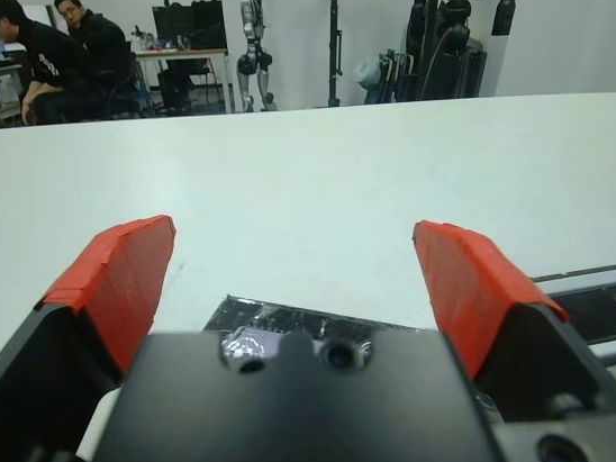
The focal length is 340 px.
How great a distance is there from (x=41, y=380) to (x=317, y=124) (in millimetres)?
550

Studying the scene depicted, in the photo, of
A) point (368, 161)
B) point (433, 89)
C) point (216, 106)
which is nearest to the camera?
point (368, 161)

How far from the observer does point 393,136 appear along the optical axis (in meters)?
0.494

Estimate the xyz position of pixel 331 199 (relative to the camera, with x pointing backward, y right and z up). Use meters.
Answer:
(-0.310, 0.021, 0.028)

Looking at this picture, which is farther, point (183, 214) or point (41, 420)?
point (183, 214)

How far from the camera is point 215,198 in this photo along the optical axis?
0.313m

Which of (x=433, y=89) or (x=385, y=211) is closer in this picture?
(x=385, y=211)

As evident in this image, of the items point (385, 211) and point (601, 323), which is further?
point (385, 211)

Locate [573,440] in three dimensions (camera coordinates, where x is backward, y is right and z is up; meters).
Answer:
(-0.046, 0.038, -0.029)

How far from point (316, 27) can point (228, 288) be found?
271.0 cm

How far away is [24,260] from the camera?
8.72 inches

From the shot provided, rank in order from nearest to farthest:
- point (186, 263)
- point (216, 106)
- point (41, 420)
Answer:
point (41, 420) < point (186, 263) < point (216, 106)

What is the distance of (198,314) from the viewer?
0.178 meters

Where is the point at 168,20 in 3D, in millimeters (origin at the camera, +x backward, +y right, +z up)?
(-2732, -1097, 1640)

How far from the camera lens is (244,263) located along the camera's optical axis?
220 mm

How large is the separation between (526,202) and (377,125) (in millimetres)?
303

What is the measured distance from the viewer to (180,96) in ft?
9.773

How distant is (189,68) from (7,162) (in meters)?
2.849

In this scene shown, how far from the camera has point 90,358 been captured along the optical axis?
0.246 ft

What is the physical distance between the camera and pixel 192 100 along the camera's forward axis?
3006 millimetres

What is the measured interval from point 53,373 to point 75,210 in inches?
10.75

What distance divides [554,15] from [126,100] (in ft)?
7.792

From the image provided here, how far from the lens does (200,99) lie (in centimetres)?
300.3
